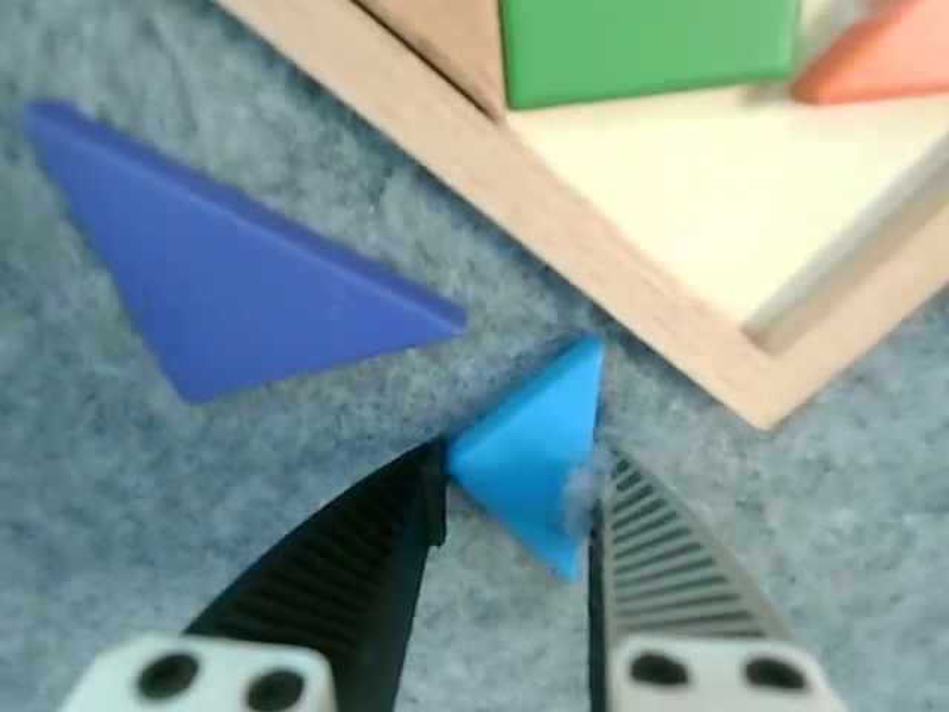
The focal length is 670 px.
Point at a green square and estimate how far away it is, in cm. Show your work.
Location: (638, 46)
Opposite edges: (503, 54), (798, 54)
Size in pixels = 798 − 503 = 295 px
Real size ≈ 3.5 cm
Distance = focal length × real size ÷ size in pixels = 670 × 3.5 ÷ 295 = 7.9 cm
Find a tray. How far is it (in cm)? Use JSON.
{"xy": [491, 193], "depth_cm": 9.1}
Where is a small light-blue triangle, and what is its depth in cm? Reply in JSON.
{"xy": [527, 445], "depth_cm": 11.2}
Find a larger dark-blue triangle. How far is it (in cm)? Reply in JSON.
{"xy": [223, 289], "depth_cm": 9.9}
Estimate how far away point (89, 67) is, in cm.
9.4
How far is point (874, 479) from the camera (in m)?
0.122
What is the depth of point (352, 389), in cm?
11.7
